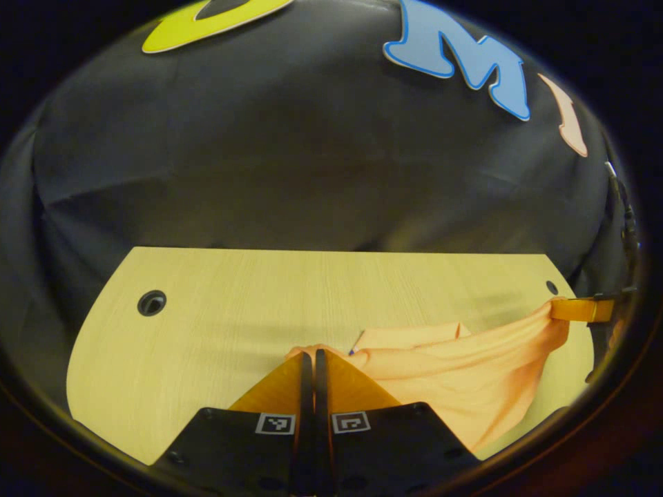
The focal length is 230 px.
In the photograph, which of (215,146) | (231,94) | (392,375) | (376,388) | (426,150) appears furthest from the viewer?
(426,150)

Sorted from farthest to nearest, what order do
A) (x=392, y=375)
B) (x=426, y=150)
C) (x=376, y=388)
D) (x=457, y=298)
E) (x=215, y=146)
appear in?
(x=457, y=298) → (x=426, y=150) → (x=215, y=146) → (x=392, y=375) → (x=376, y=388)

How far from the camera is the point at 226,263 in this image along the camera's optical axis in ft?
1.189

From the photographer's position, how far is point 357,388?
89mm

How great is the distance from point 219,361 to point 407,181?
0.403 meters

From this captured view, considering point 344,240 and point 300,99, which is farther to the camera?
point 344,240

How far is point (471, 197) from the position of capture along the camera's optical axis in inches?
13.98

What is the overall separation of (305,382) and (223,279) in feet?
0.951

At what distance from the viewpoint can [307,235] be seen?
0.387 metres

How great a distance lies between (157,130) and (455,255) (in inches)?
25.20

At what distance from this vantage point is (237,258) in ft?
1.233

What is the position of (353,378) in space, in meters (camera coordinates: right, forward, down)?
(0.014, 0.100, 0.079)

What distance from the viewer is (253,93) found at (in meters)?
0.220

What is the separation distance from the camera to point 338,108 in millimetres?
250

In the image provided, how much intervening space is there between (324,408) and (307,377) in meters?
0.030

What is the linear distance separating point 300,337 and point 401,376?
0.462 feet

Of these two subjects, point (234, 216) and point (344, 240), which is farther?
point (344, 240)

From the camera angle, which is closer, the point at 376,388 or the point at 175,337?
the point at 376,388

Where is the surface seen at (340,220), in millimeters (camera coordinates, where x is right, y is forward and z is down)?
(16, 373, -54)

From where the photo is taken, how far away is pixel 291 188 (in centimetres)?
32.5

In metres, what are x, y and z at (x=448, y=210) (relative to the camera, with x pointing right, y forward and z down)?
(0.224, 0.373, -0.083)

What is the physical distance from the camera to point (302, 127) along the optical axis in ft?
0.867

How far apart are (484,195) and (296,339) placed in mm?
441
